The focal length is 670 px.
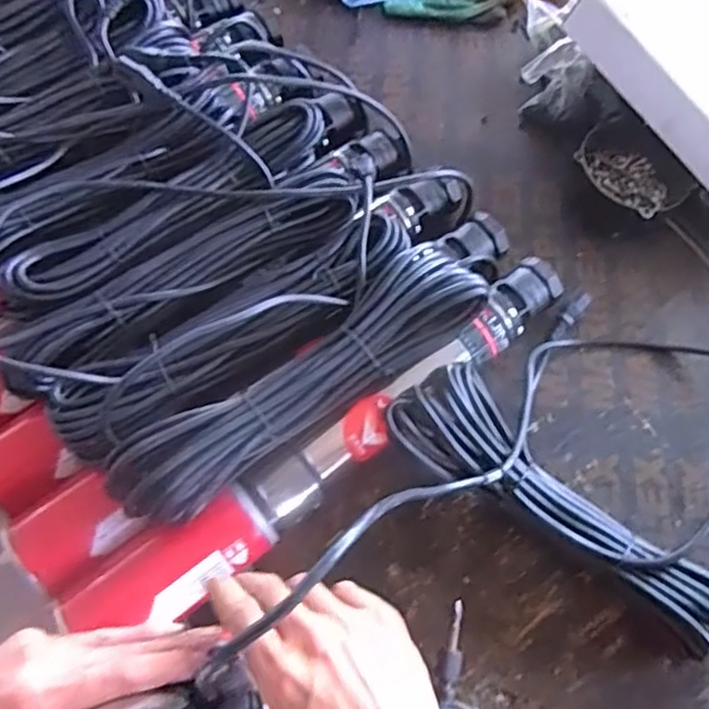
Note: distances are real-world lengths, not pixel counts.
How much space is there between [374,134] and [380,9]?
266 mm

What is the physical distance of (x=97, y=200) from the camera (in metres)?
0.682

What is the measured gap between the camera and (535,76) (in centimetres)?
80.4

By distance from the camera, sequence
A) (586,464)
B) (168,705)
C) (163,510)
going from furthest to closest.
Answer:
(586,464) > (163,510) > (168,705)

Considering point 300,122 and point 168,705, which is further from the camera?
point 300,122

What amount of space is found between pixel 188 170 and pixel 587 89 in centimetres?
47.7

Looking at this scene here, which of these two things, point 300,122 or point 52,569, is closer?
point 52,569

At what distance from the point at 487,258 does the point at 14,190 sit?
46.2 cm

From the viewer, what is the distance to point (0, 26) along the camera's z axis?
0.763 m

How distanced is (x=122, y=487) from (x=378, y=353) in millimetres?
232

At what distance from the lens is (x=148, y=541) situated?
59.5 centimetres

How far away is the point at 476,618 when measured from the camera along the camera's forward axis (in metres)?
0.619

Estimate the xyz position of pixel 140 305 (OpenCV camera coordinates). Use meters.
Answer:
(-0.186, -0.047, 0.622)

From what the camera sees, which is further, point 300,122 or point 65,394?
point 300,122

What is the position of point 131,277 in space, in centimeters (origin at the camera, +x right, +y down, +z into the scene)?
(-19.7, -7.3, 63.2)

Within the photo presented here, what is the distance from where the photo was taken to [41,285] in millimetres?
630

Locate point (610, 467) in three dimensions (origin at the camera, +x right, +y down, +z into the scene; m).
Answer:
(0.258, 0.111, 0.657)

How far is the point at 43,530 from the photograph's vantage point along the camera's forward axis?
0.613m

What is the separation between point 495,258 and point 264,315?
260mm

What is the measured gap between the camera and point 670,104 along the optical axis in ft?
2.293

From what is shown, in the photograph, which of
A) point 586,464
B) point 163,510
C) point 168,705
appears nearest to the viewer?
point 168,705

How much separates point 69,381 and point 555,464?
452 millimetres

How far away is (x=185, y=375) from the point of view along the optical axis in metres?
0.609
